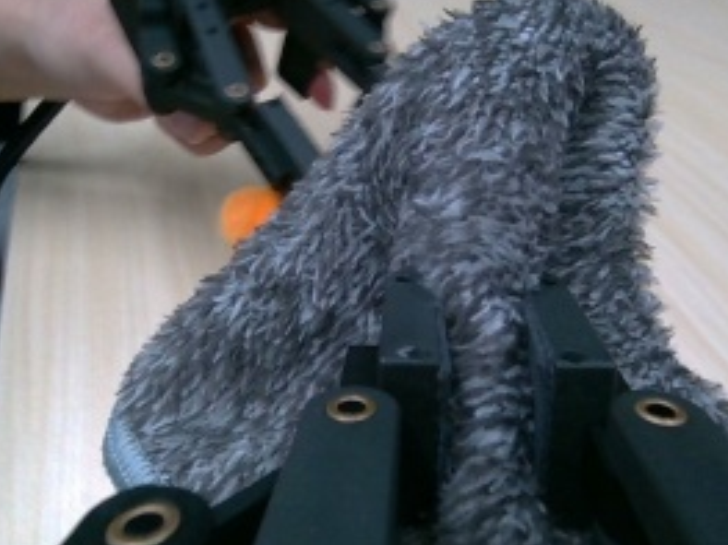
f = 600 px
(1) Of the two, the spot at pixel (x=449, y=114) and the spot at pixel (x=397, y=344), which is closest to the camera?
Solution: The spot at pixel (x=397, y=344)
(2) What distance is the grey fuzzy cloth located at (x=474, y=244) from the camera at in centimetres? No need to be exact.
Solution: 9 centimetres
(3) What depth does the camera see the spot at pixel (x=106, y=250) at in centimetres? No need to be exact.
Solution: 31 centimetres
